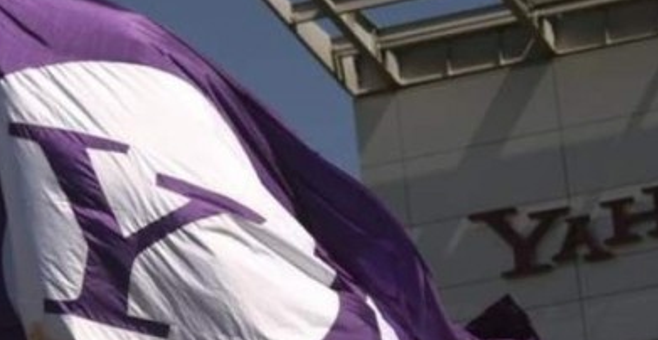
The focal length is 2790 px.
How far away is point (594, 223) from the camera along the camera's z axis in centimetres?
3564

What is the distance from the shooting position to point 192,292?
19078mm

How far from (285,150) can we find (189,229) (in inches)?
59.9

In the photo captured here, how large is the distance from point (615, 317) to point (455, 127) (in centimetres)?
358

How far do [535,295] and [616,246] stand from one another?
1201 millimetres

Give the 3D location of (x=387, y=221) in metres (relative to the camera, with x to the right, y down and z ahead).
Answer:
(0.44, 0.38, 20.86)

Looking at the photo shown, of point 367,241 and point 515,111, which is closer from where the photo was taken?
point 367,241

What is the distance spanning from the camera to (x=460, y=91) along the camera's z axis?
1459 inches

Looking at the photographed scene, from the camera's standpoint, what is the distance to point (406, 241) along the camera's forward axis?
68.9 feet

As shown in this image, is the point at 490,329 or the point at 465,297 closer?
the point at 490,329

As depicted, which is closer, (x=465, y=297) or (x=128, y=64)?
(x=128, y=64)

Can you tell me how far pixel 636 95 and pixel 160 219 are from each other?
1775 centimetres

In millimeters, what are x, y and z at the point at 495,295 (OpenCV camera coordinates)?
(2134, 1606, 35773)

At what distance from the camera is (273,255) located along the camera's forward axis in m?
19.9

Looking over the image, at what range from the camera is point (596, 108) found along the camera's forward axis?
119 ft

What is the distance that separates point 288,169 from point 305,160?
0.16 metres

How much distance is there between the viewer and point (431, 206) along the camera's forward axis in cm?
3657

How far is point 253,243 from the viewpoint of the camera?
19.8 meters

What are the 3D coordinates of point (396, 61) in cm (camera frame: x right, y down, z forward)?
(90, -146, 3753)

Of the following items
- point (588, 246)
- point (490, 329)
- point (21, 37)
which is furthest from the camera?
point (588, 246)

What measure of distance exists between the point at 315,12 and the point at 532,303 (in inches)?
185

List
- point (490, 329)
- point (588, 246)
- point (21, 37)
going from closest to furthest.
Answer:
point (21, 37), point (490, 329), point (588, 246)

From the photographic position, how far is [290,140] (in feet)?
67.4
